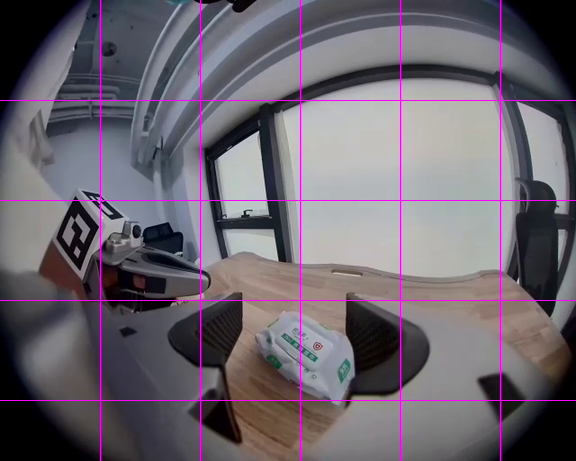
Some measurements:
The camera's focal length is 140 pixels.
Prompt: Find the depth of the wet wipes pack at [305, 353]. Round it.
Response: approximately 18 cm

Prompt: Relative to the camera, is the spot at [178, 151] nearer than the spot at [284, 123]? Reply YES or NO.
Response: NO

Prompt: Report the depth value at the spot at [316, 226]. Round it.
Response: approximately 92 cm

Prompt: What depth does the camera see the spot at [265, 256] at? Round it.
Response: approximately 119 cm

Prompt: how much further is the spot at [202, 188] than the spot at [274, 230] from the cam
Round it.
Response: approximately 29 cm

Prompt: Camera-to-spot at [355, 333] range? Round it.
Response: approximately 7 cm

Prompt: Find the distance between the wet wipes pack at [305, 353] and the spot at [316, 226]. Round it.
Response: approximately 79 cm

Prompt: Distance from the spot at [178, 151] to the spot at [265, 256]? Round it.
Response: approximately 153 cm

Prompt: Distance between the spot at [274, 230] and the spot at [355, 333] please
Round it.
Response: approximately 94 cm

